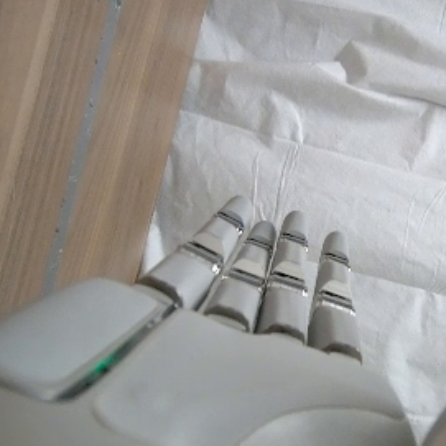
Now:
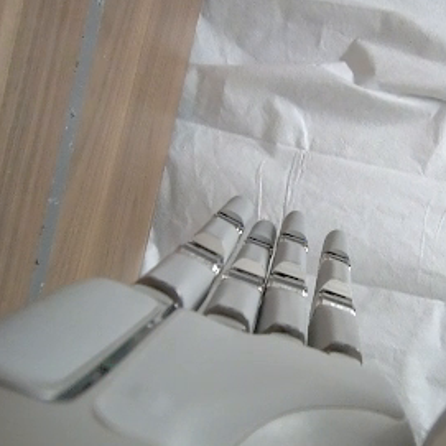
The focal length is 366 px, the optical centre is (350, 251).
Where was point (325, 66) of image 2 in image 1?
[319, 65]
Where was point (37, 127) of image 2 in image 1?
[62, 115]
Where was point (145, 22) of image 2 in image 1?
[155, 22]
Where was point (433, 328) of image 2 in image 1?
[415, 314]
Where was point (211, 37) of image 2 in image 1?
[214, 34]
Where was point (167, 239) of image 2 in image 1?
[169, 219]
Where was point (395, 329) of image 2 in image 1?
[379, 313]
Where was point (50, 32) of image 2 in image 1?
[76, 35]
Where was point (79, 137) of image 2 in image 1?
[96, 124]
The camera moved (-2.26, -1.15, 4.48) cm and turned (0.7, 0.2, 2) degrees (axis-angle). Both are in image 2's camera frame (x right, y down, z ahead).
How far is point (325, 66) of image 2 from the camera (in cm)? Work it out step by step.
Match in image 1: (319, 65)
Lens distortion: small, but non-square pixels can throw off triangulation
Depth by eye: about 55.8 cm
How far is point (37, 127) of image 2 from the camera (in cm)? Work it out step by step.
Match in image 1: (62, 115)
Lens distortion: small, but non-square pixels can throw off triangulation
Depth by eye: about 24.0 cm
